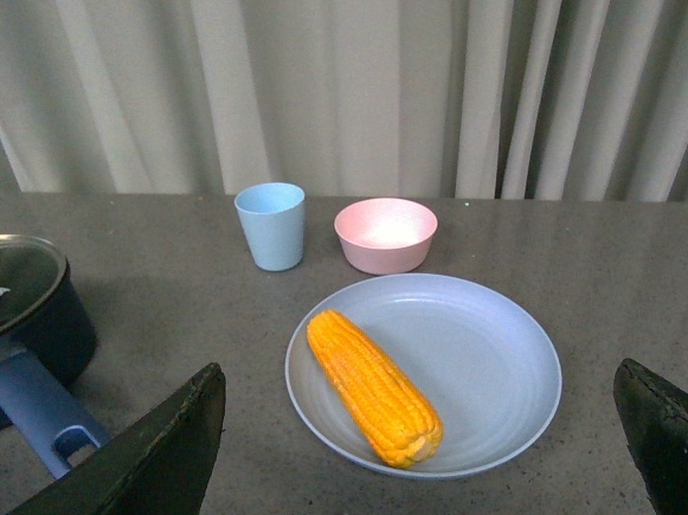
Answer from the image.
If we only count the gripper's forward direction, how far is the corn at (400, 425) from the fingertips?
5.7in

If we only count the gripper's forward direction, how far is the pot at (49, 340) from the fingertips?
8.6in

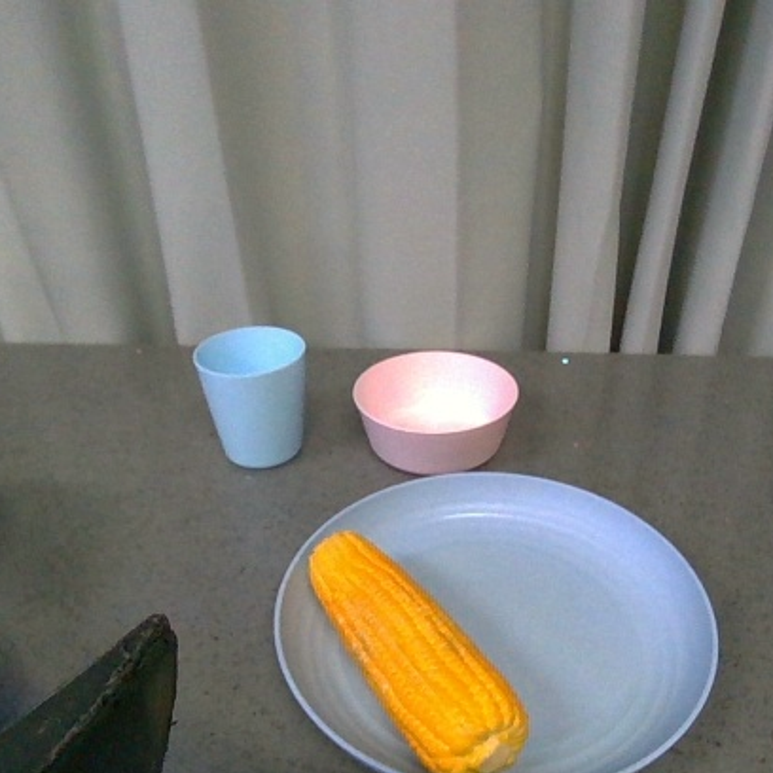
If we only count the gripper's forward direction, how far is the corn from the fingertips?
6.0in

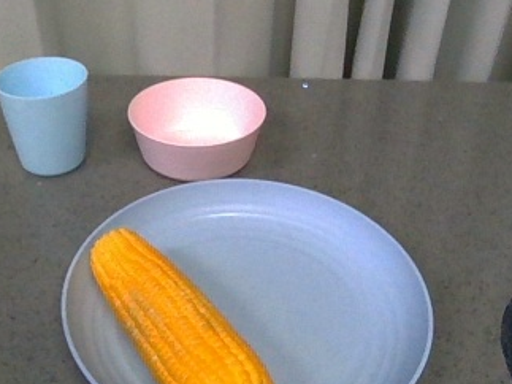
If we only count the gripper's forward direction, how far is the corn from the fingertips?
6.1in

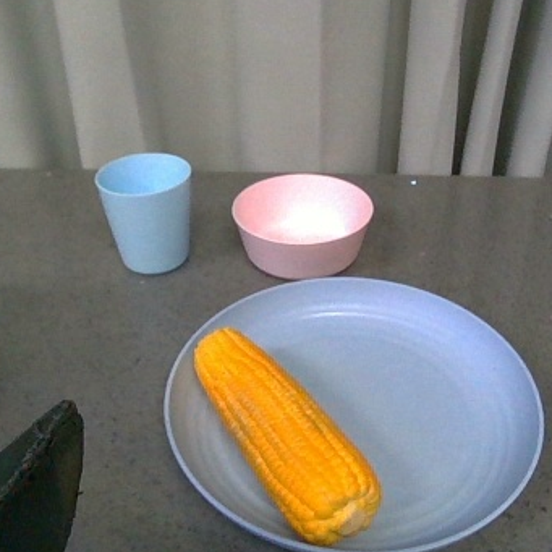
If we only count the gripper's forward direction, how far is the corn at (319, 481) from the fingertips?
5.7in

